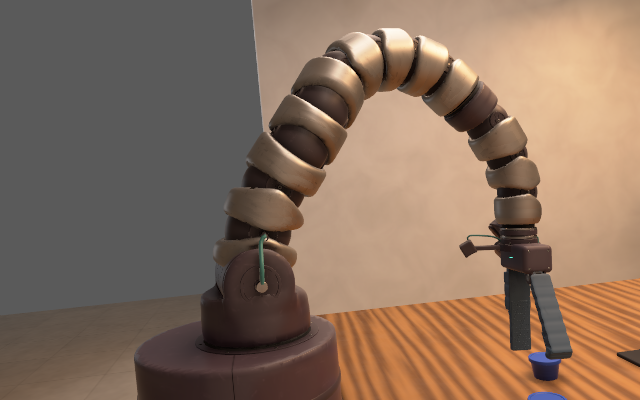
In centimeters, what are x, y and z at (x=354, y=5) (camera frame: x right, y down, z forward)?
(27.1, -152.8, 430.3)

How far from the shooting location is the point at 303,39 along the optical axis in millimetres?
4272

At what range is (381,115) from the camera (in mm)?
4358

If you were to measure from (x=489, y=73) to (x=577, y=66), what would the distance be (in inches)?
29.76

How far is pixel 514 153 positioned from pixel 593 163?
13.514ft

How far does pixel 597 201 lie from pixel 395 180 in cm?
173.0

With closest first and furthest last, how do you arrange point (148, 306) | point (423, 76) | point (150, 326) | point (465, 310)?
point (423, 76) < point (465, 310) < point (150, 326) < point (148, 306)

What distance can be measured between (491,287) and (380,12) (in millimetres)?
2396

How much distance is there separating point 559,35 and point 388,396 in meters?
4.083

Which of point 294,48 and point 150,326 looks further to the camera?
point 150,326

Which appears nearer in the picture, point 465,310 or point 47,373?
point 465,310

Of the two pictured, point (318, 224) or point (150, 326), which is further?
point (150, 326)

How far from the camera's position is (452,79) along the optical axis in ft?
2.959

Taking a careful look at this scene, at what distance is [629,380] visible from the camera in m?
1.273

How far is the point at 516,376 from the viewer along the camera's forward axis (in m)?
1.354

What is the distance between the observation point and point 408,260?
4424mm

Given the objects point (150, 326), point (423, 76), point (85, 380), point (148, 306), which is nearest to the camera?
point (423, 76)

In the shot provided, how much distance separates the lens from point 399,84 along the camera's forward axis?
89.2 centimetres

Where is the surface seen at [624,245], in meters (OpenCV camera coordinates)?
(2.564, 0.383, 4.613)

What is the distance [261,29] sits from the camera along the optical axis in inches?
166.75

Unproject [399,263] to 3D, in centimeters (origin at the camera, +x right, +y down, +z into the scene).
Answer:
(64.1, 51.2, 441.7)

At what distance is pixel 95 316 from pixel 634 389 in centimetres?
564.7

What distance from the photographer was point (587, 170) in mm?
4555
